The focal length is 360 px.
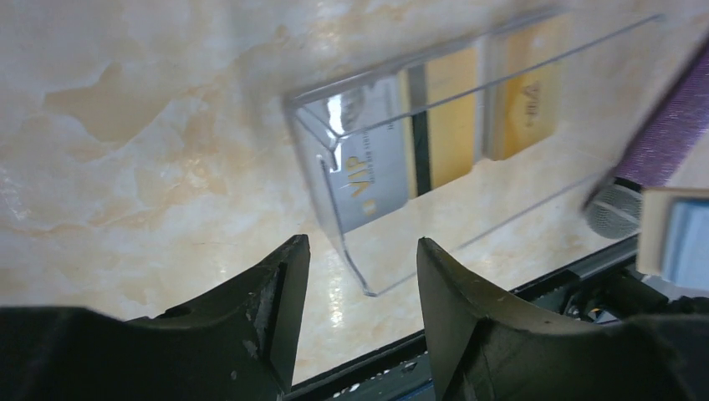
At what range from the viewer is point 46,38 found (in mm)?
130

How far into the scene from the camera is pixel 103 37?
137 mm

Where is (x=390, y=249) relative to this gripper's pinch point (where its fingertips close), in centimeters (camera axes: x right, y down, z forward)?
(2.3, 1.8, 12.6)

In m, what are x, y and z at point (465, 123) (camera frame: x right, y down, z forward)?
(0.068, -0.050, 0.235)

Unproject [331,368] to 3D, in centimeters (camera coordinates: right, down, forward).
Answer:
(-2.6, 14.9, 31.9)

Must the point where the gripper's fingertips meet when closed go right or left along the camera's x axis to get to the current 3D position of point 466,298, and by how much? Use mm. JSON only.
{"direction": "right", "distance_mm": 25}

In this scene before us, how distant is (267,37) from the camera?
164 mm

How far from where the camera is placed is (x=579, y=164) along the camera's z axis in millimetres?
343

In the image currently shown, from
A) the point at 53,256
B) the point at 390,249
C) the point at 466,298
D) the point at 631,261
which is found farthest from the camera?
the point at 631,261

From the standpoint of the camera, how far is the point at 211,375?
0.187 ft

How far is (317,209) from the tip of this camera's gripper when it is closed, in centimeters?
7.9

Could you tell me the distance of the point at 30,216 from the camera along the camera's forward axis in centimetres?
15.5

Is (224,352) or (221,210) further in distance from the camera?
(221,210)

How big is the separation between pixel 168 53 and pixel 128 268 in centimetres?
11.1

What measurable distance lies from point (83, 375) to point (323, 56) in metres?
0.17

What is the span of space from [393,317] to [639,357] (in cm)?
30.1

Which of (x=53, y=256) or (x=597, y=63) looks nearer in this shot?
(x=53, y=256)

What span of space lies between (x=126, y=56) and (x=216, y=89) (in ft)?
0.12

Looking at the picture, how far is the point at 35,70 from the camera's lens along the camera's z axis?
133mm

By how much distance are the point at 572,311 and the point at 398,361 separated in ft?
0.93

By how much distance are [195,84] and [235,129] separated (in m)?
0.03

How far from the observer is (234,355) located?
2.54 inches

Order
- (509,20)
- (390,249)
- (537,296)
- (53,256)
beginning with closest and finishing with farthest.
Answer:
(53,256)
(509,20)
(390,249)
(537,296)

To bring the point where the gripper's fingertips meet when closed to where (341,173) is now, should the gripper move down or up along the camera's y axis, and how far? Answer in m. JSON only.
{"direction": "up", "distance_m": 0.035}

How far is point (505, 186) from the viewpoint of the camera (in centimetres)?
30.4

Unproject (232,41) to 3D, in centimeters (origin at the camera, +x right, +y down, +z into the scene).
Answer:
(-5.6, -7.0, 15.8)

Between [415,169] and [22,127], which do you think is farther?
[415,169]
